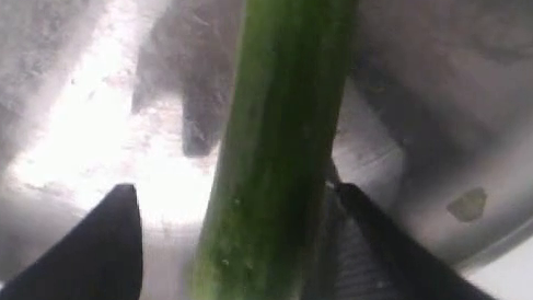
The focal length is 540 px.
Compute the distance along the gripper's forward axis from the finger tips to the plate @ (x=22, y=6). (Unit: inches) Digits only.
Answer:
2.0
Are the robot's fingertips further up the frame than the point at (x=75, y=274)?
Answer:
yes
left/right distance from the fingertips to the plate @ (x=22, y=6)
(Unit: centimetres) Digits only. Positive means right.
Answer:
-6.0
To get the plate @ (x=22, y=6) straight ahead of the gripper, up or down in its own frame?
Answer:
up
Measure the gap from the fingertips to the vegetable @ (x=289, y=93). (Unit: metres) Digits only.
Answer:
0.037
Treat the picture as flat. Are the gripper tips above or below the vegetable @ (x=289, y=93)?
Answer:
below
